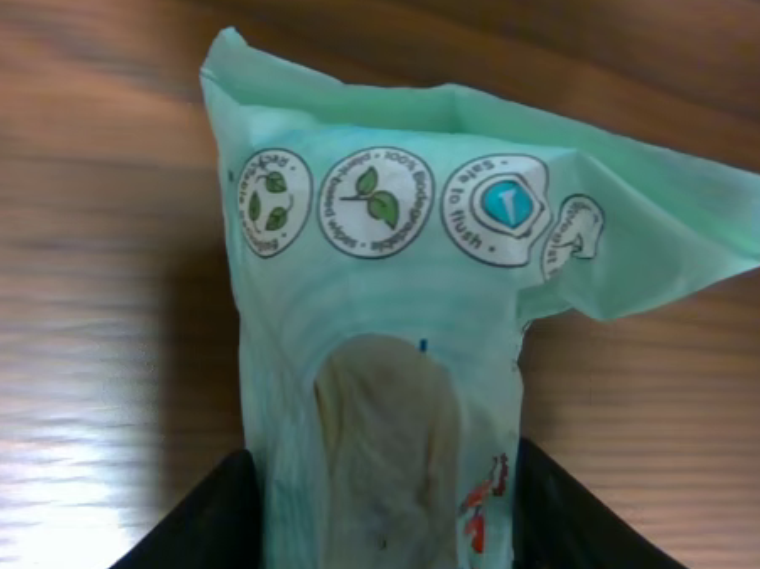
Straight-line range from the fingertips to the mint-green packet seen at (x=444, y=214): 5.1 cm.
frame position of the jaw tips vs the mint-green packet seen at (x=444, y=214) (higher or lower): Lower.
